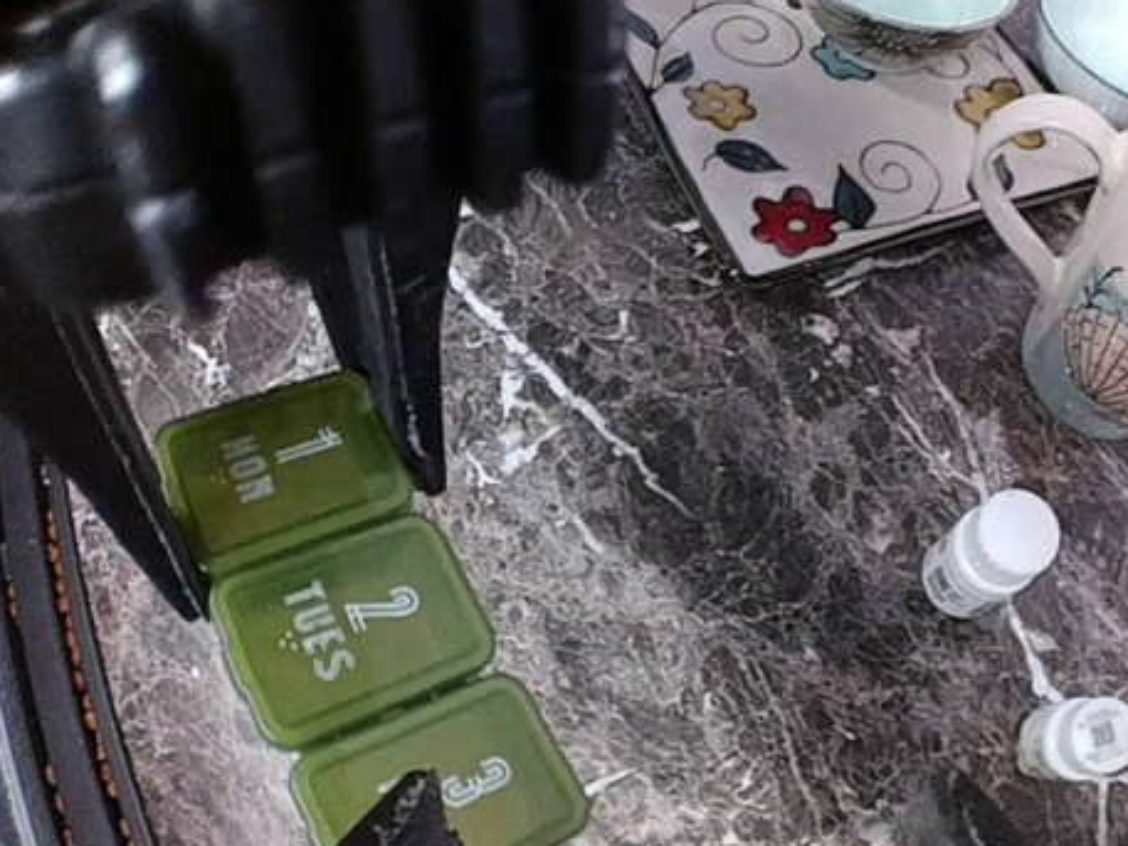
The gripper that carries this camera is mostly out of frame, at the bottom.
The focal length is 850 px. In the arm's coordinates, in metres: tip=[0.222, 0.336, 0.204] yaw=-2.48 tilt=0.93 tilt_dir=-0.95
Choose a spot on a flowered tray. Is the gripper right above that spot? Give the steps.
Flowered tray: pixel (810, 161)
Where the gripper would land: (653, 801)
Error right in the image ≈ 0.070 m
Error up in the image ≈ 0.272 m
Image right, in the arm's axes = (cos(yaw), sin(yaw)) = (cos(-2.48), sin(-2.48)) = (-0.789, -0.614)
Image up, in the arm's axes = (-sin(yaw), cos(yaw)) = (0.614, -0.789)
Move = error right × image right + error up × image up = 0.070 × (-0.789, -0.614) + 0.272 × (0.614, -0.789) = (0.112, -0.258) m
Target = tip + move = (0.222, 0.336) + (0.112, -0.258) = (0.334, 0.078) m
Distance to move = √(0.112² + (-0.258)²) = 0.281 m
Lined up (within 0.02 m)? 0.281 ≥ 0.02, so no
